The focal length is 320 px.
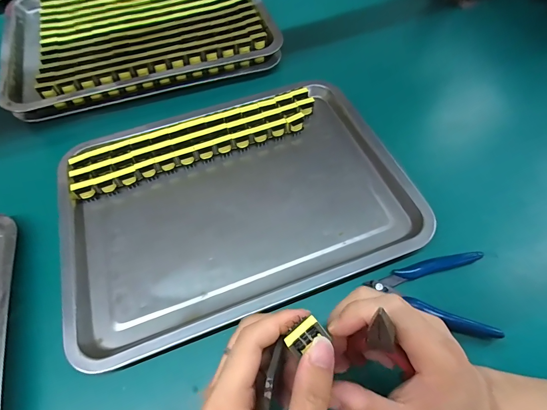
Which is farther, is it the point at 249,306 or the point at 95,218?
the point at 95,218

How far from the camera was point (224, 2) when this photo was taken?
0.506 meters

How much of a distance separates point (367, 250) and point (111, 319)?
0.878 ft

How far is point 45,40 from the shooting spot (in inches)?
18.08

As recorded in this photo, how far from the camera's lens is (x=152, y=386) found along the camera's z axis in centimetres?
29.0

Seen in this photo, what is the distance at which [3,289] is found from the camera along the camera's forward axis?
0.302m

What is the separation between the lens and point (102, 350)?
0.933 ft

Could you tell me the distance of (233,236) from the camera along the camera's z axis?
34.7 centimetres

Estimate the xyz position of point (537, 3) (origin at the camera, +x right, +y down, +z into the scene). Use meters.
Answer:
(0.431, -0.329, 0.521)

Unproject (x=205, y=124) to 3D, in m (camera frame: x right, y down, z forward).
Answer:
(-0.090, -0.107, 0.416)

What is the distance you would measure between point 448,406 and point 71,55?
1.882 ft

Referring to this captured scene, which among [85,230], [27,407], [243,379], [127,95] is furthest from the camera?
[127,95]

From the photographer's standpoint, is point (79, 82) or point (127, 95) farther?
point (127, 95)

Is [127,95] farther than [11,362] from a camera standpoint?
Yes

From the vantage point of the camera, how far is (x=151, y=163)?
1.241 ft

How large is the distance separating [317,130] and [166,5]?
332 millimetres

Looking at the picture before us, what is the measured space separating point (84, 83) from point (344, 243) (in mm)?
395

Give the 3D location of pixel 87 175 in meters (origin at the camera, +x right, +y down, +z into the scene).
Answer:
(-0.222, -0.035, 0.373)

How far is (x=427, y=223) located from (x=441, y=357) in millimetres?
170

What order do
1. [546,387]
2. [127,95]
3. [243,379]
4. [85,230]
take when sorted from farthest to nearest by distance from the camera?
[127,95] > [85,230] > [546,387] > [243,379]

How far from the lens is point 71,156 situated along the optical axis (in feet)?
1.294

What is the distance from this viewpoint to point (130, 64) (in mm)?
430

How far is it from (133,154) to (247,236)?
180 millimetres
